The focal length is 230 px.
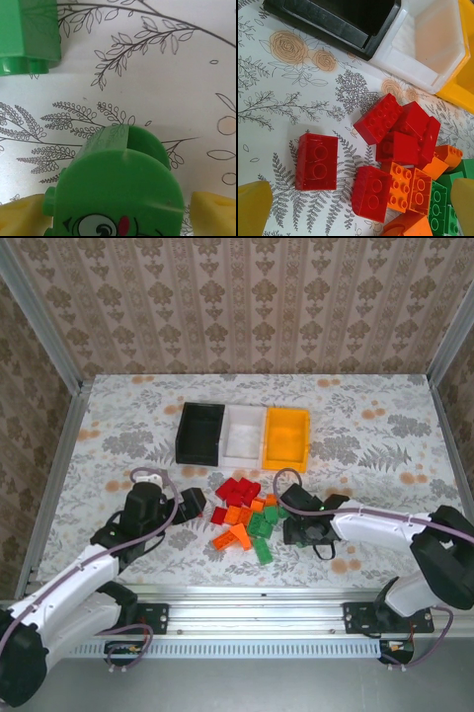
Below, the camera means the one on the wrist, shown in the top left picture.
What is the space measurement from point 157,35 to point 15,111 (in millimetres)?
65

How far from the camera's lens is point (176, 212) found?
6.8 centimetres

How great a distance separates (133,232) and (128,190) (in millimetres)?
13

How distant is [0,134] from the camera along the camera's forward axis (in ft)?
0.325

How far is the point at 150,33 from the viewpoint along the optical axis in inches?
3.42

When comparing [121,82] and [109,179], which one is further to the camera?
[121,82]

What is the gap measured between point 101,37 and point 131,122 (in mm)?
35

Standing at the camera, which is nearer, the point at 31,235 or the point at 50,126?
the point at 31,235

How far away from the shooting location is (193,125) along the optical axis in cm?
9.2

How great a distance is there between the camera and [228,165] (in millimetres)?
94

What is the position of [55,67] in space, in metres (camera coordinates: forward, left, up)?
(0.092, 0.025, 0.020)

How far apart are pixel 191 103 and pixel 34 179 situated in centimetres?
7.4

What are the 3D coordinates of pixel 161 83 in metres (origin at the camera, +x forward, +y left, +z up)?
(0.090, -0.017, 0.013)

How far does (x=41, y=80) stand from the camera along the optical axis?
0.093 m

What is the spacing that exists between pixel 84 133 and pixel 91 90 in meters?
0.018

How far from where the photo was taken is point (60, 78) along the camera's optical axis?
0.093 meters

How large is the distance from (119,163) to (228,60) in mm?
57

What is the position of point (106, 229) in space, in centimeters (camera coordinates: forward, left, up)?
(6.9, 0.3, -3.3)

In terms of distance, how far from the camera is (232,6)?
0.083m

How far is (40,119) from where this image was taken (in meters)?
0.096

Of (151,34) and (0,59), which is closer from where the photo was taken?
(0,59)
